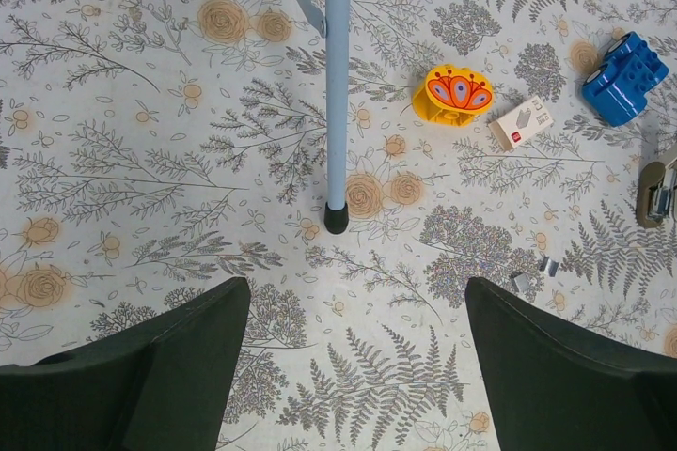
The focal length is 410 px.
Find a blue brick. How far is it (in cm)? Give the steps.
Pixel: (625, 65)
Edges: (604, 60), (646, 103)
Size in the image = √((646 − 604)² + (103 − 60)²) = 60 px
Real size ≈ 5.9 cm
Distance = focal length × real size ÷ size in the image = 410 × 5.9 ÷ 60 = 40.3 cm
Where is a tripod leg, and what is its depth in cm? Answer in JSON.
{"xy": [338, 103], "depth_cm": 24.7}
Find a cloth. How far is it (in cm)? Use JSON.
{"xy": [356, 287], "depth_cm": 33.4}
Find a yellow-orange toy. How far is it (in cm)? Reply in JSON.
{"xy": [452, 94], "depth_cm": 34.0}
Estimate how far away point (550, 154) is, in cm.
39.7
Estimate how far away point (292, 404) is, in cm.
31.2
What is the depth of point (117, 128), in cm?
30.1
